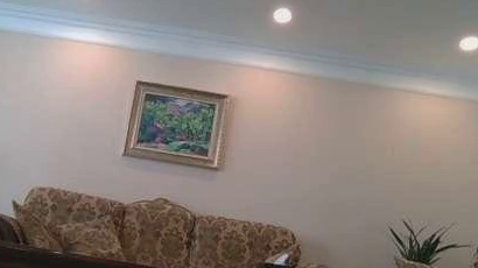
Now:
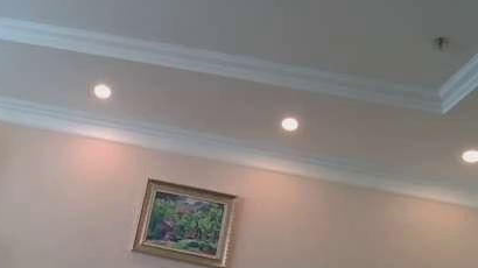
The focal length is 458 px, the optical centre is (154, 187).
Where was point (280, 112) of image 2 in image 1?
[272, 1]
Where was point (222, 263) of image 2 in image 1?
[214, 164]
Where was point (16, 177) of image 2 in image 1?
[0, 85]
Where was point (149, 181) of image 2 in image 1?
[138, 83]
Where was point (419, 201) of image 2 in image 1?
[412, 94]
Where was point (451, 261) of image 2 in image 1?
[441, 153]
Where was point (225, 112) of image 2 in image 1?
[215, 4]
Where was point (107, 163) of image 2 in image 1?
[93, 66]
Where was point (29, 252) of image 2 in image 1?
[19, 160]
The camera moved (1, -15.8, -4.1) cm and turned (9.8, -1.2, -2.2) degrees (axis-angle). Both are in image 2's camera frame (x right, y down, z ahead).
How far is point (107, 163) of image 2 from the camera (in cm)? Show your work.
In image 1: (93, 66)
Lens distortion: small
With the camera's turn undone = (93, 66) rotated by (-9.8, 1.2, 2.2) degrees = (107, 145)
Parallax in y = 145 - 163 = -18 px
Pixels from centre = 145 - 187 = -42 px
Depth = (focal length * move down - pixels from centre * move ahead) / parallax = (458 * (-15.8) - (-42) * (-4.1)) / (-18) = (-7236.4 - 172.2) / (-18) = -7408.6 / (-18) = 411.6 cm
